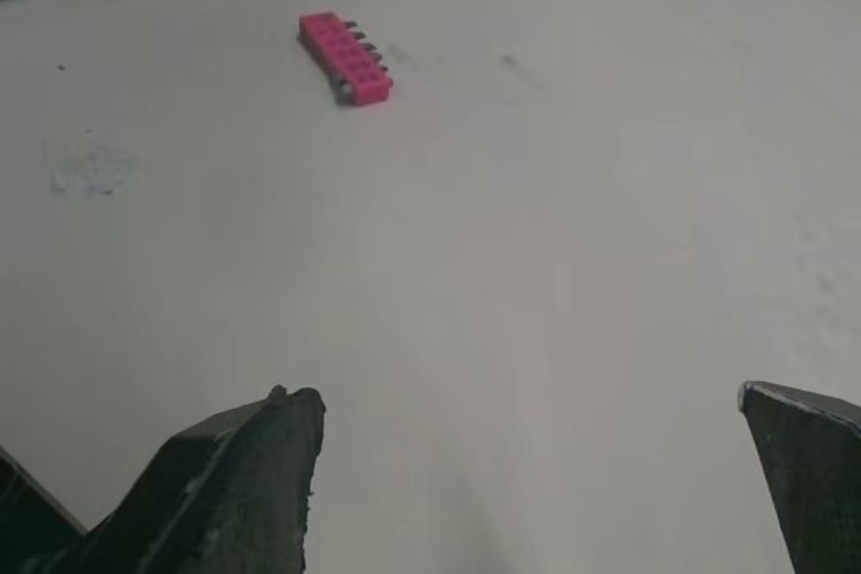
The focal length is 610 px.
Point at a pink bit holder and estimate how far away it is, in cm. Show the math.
Pixel: (343, 57)
Opposite edges: (322, 71), (369, 42)
Size in the image = sqrt((369 - 322)^2 + (71 - 42)^2) = 55 px
Real size: about 2.3 cm
Depth = focal length * real size / size in the image = 610 * 2.3 / 55 = 25.5 cm
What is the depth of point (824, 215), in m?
0.274
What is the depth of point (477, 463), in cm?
16.6
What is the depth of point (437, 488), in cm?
15.9
